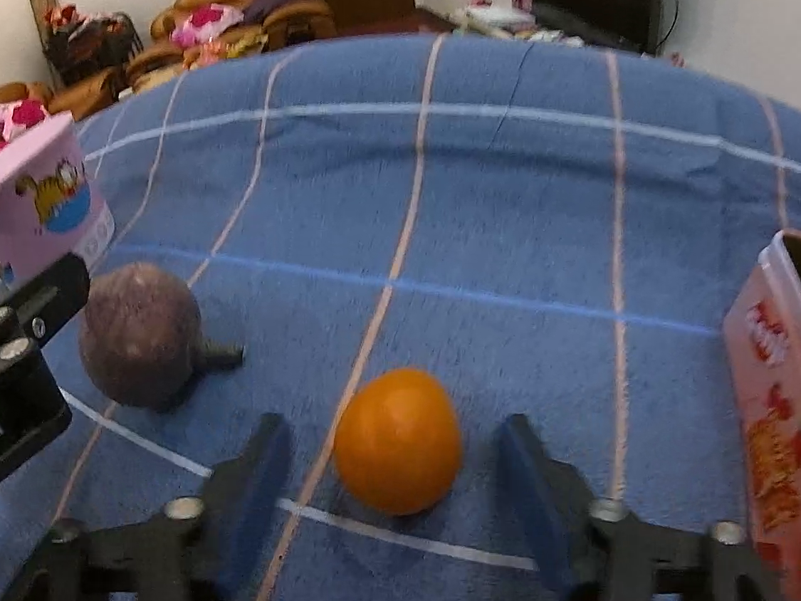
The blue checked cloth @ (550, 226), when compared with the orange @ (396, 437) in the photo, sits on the right.
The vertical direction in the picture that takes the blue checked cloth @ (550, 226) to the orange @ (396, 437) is down.
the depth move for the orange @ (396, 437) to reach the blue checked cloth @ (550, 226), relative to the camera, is farther
